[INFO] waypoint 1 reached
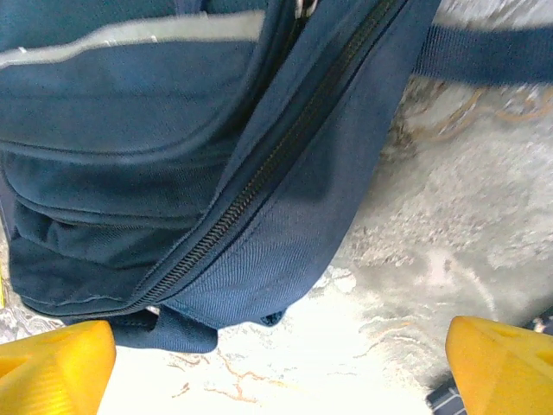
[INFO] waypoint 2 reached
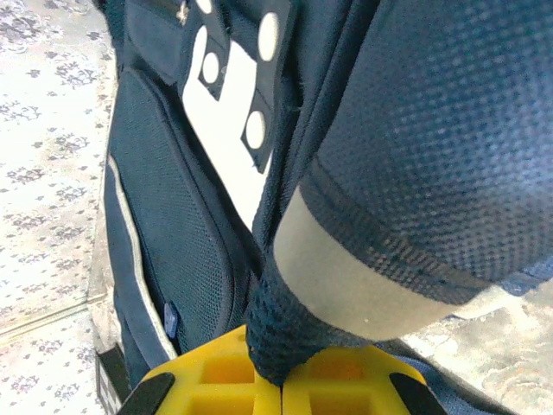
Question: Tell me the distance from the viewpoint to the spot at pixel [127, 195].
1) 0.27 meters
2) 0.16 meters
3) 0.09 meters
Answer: 1

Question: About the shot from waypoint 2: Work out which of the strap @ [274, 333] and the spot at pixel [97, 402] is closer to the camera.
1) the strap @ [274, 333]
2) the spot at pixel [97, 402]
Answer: 1

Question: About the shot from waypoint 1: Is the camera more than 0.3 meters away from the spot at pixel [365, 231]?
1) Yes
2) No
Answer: 2

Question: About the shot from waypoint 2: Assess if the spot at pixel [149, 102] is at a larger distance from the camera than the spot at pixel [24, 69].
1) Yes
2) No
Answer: 2

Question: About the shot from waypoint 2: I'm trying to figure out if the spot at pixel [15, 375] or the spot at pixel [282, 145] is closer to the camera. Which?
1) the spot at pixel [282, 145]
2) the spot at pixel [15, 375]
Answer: 1

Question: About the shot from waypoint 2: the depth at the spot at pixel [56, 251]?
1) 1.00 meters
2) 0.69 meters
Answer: 2

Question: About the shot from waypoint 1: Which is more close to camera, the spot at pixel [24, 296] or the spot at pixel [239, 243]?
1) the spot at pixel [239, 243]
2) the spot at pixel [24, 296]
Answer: 1

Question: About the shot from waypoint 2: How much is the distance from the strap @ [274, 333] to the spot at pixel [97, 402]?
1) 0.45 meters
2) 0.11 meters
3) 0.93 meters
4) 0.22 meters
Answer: 3

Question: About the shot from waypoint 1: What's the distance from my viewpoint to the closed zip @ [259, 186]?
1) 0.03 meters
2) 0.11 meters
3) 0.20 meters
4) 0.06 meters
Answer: 2

